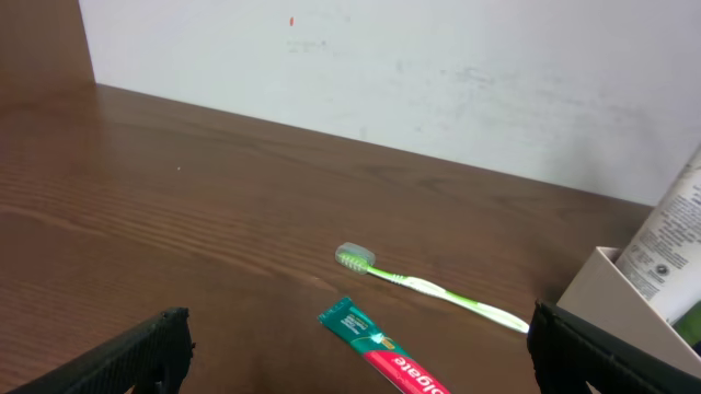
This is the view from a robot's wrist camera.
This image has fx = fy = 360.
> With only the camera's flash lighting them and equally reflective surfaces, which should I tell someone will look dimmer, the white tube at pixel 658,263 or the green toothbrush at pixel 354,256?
The green toothbrush.
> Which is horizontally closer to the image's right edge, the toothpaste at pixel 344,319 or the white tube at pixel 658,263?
The white tube.
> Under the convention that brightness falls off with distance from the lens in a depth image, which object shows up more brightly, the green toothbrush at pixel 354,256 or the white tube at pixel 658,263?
The white tube.
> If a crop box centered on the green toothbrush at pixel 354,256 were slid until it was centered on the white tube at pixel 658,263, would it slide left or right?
Right.
